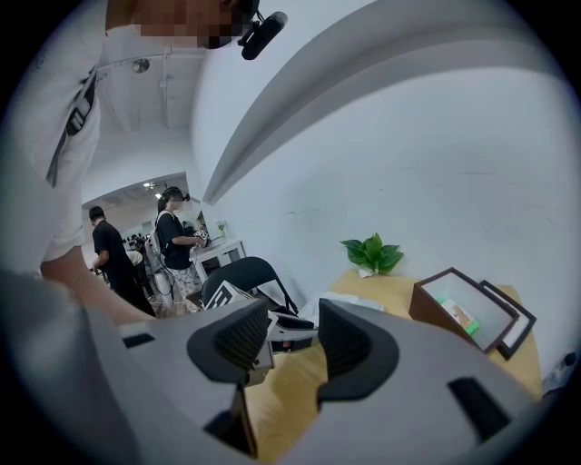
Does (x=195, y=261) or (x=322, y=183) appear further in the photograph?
(x=195, y=261)

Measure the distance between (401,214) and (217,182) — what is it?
5.815 feet

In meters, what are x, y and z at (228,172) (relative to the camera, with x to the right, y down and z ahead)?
(-0.649, -0.613, 1.251)

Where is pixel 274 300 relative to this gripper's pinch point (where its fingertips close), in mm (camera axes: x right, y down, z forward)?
(-196, 728, 1370)

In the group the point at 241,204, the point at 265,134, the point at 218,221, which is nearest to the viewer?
the point at 265,134

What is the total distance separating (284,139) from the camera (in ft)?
1.947

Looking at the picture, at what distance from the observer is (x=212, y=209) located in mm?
2479

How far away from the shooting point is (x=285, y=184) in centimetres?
70.1

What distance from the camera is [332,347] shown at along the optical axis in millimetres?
81

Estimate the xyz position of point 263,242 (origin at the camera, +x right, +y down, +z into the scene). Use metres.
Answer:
(-0.236, 0.080, 1.115)

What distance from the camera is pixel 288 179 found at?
672 mm

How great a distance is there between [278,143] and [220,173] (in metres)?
0.862

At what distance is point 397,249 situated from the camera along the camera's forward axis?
38.0 cm

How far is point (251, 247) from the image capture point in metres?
1.384

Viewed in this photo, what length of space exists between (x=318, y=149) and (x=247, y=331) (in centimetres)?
58.4

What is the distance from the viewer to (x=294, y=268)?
2.899 ft

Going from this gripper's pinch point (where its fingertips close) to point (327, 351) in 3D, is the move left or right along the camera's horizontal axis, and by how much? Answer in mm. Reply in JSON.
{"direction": "right", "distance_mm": 35}

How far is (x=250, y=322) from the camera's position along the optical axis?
0.269ft

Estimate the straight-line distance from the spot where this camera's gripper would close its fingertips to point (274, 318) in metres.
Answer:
0.082

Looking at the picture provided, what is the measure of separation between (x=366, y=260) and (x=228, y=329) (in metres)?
0.455

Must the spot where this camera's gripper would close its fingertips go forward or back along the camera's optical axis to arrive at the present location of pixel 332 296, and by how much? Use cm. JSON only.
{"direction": "forward", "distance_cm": 23.1}

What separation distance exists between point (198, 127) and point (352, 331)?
2246 millimetres

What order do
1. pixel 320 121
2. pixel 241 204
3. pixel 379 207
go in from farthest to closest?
pixel 241 204 > pixel 320 121 > pixel 379 207

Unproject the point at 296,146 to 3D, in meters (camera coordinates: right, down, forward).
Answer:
(0.019, -0.389, 0.562)

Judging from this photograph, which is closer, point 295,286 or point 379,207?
point 379,207

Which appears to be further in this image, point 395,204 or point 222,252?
point 222,252

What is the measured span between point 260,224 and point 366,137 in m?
0.887
